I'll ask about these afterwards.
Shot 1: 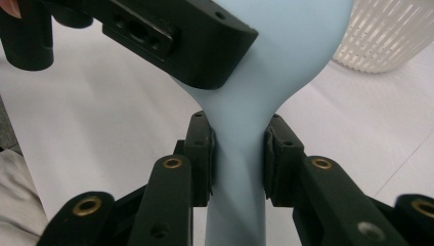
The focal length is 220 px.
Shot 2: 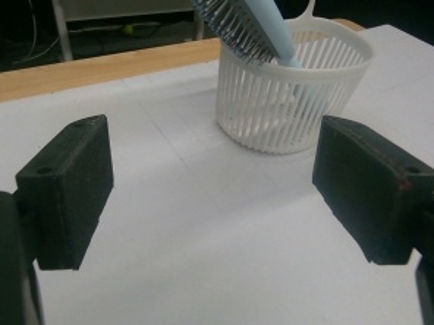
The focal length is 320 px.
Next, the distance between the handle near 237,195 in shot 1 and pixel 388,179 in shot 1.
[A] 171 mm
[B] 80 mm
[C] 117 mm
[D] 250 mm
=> [A]
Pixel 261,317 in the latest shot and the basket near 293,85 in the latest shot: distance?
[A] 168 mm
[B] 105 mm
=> [A]
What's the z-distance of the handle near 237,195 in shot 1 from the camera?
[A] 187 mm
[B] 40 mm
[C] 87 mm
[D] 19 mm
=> [C]
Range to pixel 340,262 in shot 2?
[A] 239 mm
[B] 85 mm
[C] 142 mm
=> [A]
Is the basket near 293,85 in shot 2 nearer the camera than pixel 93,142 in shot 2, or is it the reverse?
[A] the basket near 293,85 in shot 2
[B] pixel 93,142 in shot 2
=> [B]
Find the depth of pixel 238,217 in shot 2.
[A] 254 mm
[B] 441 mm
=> [A]
